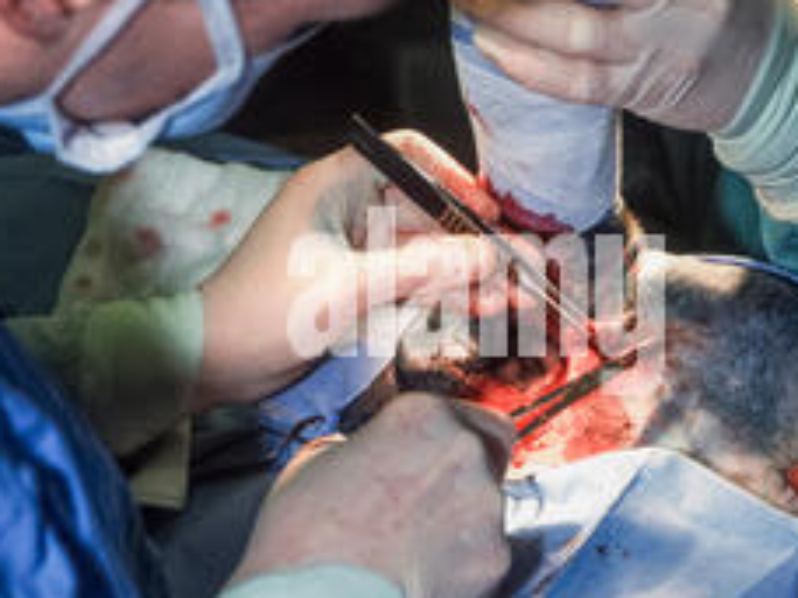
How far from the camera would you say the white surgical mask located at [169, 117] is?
79.7 cm
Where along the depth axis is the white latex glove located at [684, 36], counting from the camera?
94.4 cm
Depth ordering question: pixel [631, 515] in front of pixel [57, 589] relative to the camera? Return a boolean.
False
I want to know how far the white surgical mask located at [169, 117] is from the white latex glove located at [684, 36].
25.3 cm
